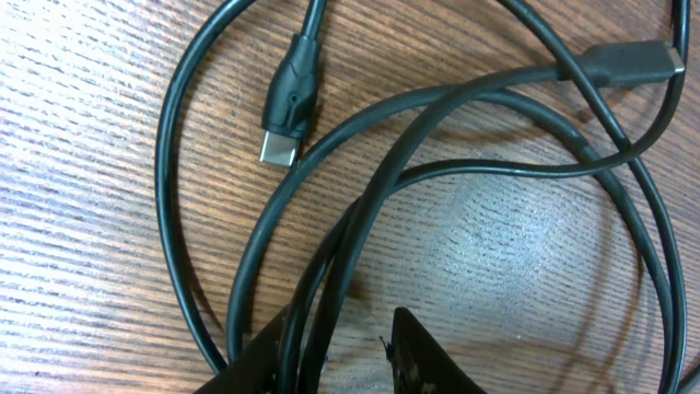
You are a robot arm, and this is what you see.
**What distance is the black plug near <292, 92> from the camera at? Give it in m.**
0.077 m

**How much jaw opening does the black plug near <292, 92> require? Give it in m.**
0.010 m

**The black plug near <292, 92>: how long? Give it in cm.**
2.9 cm

